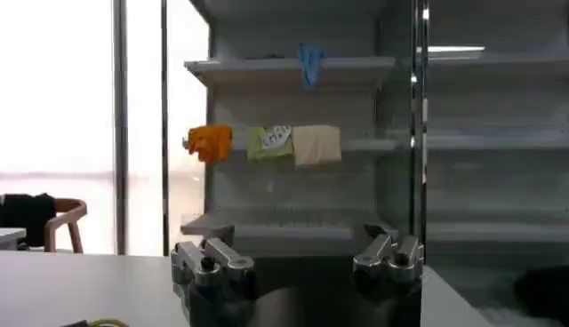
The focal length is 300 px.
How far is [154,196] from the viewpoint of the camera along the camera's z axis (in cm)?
189.6

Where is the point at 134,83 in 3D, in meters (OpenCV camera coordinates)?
(-0.992, -0.556, 1.891)

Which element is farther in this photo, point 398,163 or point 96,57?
point 96,57

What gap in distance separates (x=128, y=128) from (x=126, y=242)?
0.747 metres

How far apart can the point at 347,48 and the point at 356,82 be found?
0.267m

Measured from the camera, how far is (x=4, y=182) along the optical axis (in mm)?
2041

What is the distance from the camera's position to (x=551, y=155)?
1.462m

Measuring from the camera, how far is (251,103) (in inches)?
63.03

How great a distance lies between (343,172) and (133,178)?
1.349 meters

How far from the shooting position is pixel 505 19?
1.435m

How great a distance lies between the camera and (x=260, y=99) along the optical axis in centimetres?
159.6

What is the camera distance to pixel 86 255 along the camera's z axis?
27.52 inches

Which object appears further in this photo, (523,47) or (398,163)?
(523,47)

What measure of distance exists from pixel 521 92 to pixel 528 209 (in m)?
0.591

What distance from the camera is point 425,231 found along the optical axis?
1.071 metres

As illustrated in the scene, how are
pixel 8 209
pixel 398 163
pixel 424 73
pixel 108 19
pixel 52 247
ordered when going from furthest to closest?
pixel 108 19, pixel 8 209, pixel 52 247, pixel 398 163, pixel 424 73

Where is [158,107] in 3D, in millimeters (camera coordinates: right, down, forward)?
(-827, -390, 1874)

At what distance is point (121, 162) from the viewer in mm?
1907

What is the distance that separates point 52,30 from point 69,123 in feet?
2.074

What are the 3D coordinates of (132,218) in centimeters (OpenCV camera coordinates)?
(-102.4, 32.1, 192.1)

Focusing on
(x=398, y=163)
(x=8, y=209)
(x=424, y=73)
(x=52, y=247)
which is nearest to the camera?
(x=424, y=73)

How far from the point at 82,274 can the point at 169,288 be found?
0.211 meters

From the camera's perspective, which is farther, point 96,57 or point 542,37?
point 96,57
